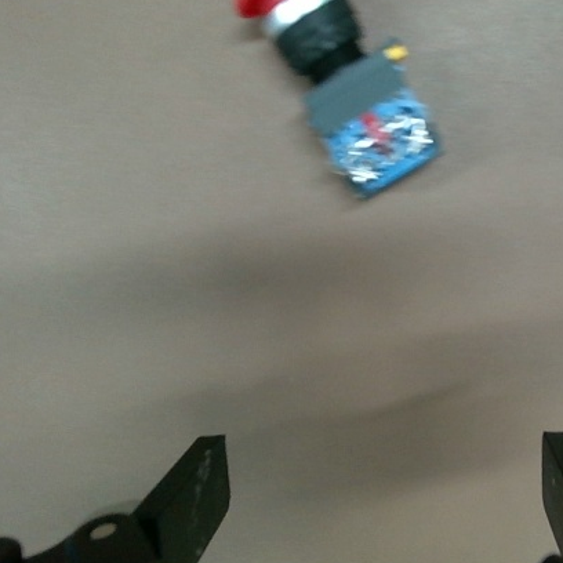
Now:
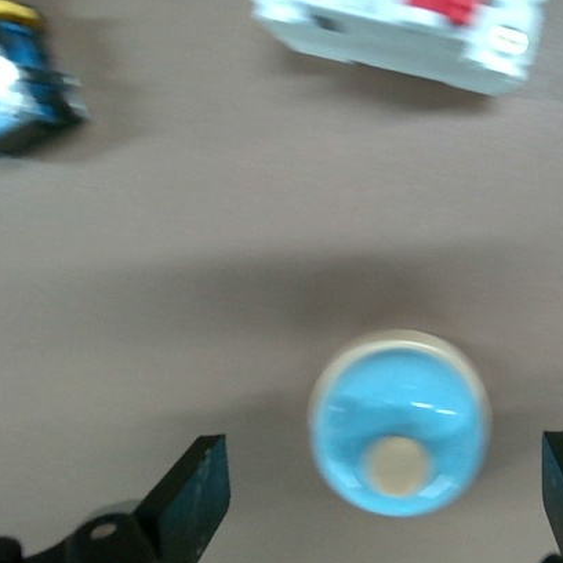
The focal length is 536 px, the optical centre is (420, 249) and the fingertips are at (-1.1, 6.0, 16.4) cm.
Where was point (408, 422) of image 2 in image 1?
out of view
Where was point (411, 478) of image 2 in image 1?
out of view
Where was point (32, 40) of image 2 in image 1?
[405, 78]
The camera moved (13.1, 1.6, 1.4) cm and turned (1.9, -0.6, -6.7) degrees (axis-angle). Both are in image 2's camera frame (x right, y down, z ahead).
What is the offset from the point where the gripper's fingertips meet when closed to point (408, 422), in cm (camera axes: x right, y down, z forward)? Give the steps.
In image 1: out of view, so can't triangulate
Depth by eye ≈ 16.8 cm
Right of the camera = (x − centre x) × depth ÷ focal length = (408 − 420) × 16.8 ÷ 536 = -0.4 cm
Down from the camera = (y − centre y) × depth ÷ focal length = (422 − 249) × 16.8 ÷ 536 = 5.4 cm
From the fingertips = (right, down, depth) − fingertips = (-0.4, 5.4, 16.8) − (-1.1, 6.0, 16.4) = (0.7, -0.6, 0.4) cm
Between the fingers? yes
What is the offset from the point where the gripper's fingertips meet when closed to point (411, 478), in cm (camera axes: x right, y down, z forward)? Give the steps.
In image 1: out of view, so can't triangulate
Depth by eye ≈ 16.5 cm
Right of the camera = (x − centre x) × depth ÷ focal length = (411 − 420) × 16.5 ÷ 536 = -0.3 cm
Down from the camera = (y − centre y) × depth ÷ focal length = (478 − 249) × 16.5 ÷ 536 = 7.0 cm
From the fingertips = (right, down, depth) − fingertips = (-0.3, 7.0, 16.5) − (-1.1, 6.0, 16.4) = (0.8, 1.0, 0.1) cm
Between the fingers? maybe
